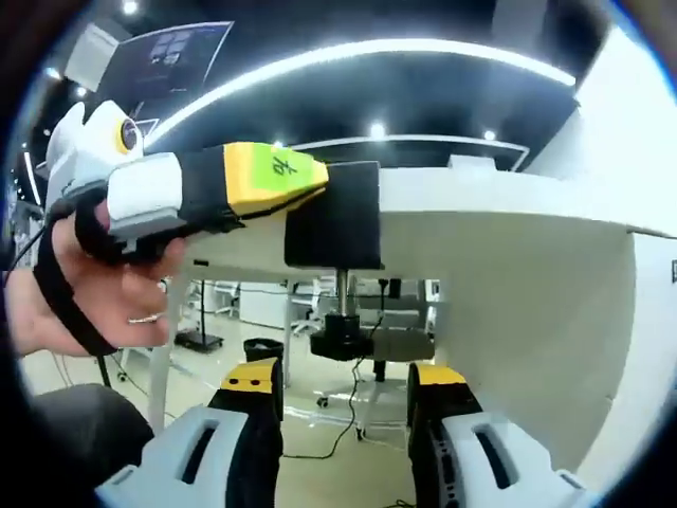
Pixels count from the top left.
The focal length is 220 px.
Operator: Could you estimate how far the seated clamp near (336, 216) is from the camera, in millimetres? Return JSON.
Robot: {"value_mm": 113}
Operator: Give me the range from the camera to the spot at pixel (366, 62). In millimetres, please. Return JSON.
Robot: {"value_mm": 1766}
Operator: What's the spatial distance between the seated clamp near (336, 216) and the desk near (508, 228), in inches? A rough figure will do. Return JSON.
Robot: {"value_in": 4}
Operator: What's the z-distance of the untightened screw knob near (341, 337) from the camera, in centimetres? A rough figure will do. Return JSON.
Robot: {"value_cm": 12}
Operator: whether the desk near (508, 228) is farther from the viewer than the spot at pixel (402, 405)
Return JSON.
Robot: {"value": false}
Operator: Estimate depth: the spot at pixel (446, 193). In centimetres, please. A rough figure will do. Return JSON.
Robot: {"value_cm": 11}
